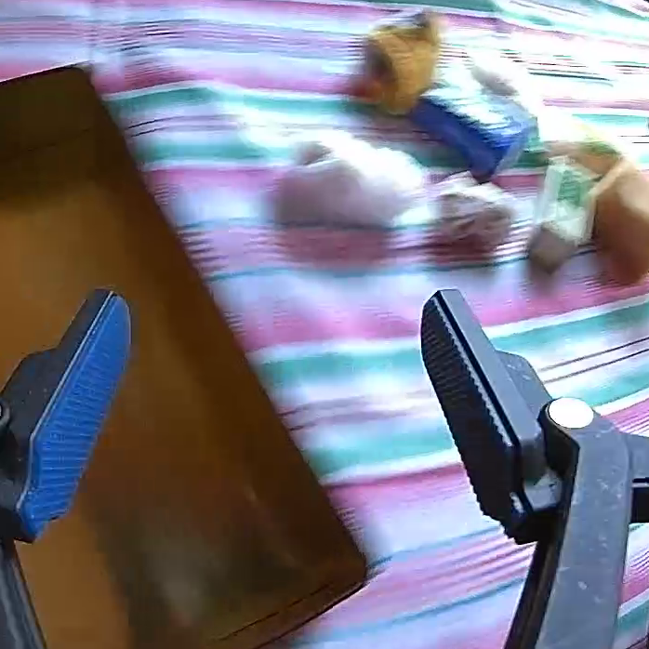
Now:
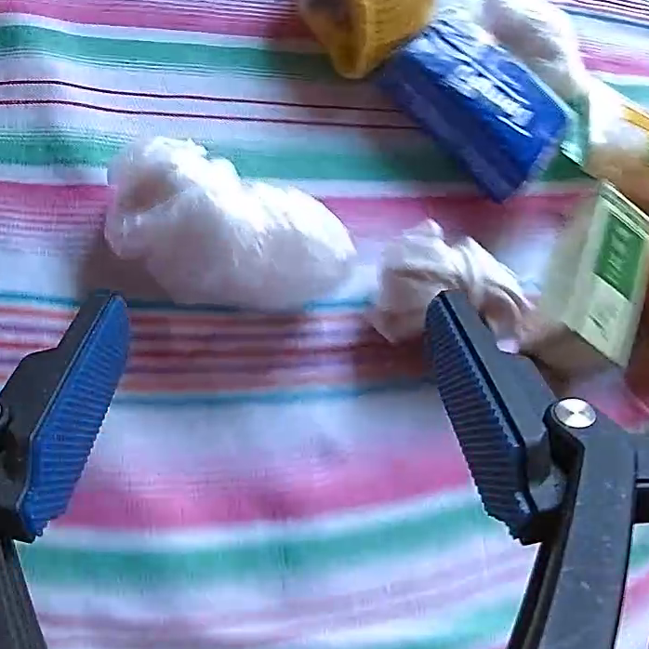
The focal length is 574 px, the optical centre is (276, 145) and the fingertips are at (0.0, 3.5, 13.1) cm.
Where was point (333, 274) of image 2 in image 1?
[410, 198]
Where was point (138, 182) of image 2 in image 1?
[305, 151]
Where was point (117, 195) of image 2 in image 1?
[293, 162]
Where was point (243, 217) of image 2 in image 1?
[365, 169]
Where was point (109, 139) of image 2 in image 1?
[273, 146]
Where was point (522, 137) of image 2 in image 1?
[499, 136]
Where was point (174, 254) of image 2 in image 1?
[328, 189]
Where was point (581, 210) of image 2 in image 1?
[541, 178]
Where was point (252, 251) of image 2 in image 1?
[370, 187]
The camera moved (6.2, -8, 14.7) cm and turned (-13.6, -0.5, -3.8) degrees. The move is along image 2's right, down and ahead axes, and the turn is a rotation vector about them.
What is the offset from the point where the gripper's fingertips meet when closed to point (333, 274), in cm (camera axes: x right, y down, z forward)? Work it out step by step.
Same point in image 1: (410, 198)
Lens distortion: small
Corrected for the turn = (410, 198) rotated by (13.6, 0.5, 3.8) degrees = (417, 70)
Disparity in y = 70 - 274 = -204 px
Pixels from centre = 70 - 145 = -75 px
Depth = (focal length * move down - pixels from centre * move ahead) / disparity = (574 * (-8) - (-75) * 14.7) / (-204) = (-4592 - (-1102.5)) / (-204) = -3489.5 / (-204) = 17.1 cm
Right of the camera = (x - centre x) * depth / focal length = (333 - 276) * 17.1 / 574 = 1.7 cm
Down from the camera = (y - centre y) * depth / focal length = (274 - 145) * 17.1 / 574 = 3.8 cm
From the fingertips = (right, down, depth) - fingertips = (1.7, 3.8, 17.1) - (0.0, 3.5, 13.1) = (1.7, 0.3, 4.0) cm
Is that point where the fingertips would close? no
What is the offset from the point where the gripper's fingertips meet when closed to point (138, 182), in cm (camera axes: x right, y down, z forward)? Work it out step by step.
Same point in image 1: (305, 151)
Lens distortion: small
Corrected for the turn = (305, 151) rotated by (13.6, 0.5, 3.8) degrees = (315, 15)
Disparity in x = 315 - 138 = 177 px
Pixels from centre = 315 - 276 = 39 px
Depth = (focal length * move right - pixels from centre * move ahead) / disparity = (574 * 6.2 - 39 * 14.7) / 177 = (3558.8 - 573.3) / 177 = 2985.5 / 177 = 16.9 cm
Right of the camera = (x - centre x) * depth / focal length = (138 - 276) * 16.9 / 574 = -4.1 cm
Down from the camera = (y - centre y) * depth / focal length = (182 - 145) * 16.9 / 574 = 1.1 cm
From the fingertips = (right, down, depth) - fingertips = (-4.1, 1.1, 16.9) - (0.0, 3.5, 13.1) = (-4.1, -2.4, 3.8) cm
Is that point where the fingertips would close? no
